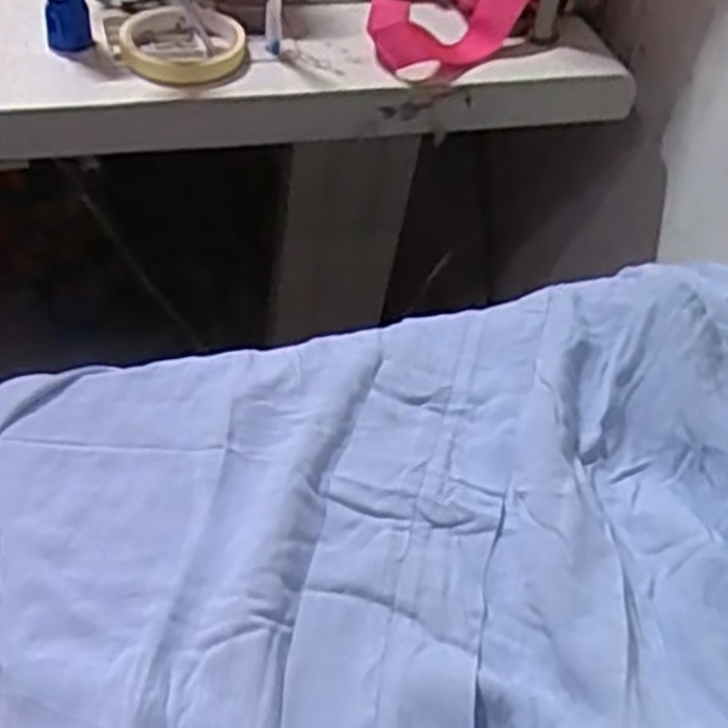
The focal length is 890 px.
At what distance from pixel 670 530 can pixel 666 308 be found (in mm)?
123

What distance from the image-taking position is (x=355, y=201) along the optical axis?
88.1 cm

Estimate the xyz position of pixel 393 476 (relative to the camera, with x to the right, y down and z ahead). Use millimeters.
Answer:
(13, 55, 425)

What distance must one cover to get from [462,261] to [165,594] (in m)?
0.68

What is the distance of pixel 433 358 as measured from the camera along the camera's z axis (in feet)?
1.58

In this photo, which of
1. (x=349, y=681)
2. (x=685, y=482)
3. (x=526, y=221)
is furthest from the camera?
(x=526, y=221)

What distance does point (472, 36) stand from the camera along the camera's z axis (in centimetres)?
75.1

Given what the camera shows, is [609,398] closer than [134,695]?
No

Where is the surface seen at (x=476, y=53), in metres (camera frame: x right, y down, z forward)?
(0.084, -0.239, 0.752)

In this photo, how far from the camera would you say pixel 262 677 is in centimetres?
33.5

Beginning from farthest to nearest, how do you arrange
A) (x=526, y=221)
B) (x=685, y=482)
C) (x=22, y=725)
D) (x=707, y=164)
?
(x=526, y=221)
(x=707, y=164)
(x=685, y=482)
(x=22, y=725)

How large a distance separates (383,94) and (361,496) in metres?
0.38

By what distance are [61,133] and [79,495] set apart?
13.55 inches

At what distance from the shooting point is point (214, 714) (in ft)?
1.08

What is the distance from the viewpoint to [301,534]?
0.39 meters

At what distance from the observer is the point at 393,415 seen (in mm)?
456

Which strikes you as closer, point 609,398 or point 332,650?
point 332,650

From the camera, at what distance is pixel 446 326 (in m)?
0.51

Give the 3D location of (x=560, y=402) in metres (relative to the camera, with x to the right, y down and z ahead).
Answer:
(0.094, 0.021, 0.449)

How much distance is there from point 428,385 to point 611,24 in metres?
0.51

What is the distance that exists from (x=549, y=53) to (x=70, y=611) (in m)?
0.60

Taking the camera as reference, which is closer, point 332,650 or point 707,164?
point 332,650

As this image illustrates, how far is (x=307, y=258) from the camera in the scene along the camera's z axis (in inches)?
36.48
